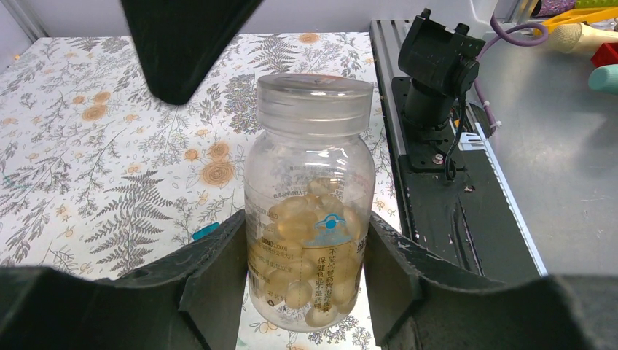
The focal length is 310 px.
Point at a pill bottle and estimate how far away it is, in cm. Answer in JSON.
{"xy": [310, 170], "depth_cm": 10.2}
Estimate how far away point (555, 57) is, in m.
0.560
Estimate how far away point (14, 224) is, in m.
0.384
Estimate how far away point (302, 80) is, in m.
0.107
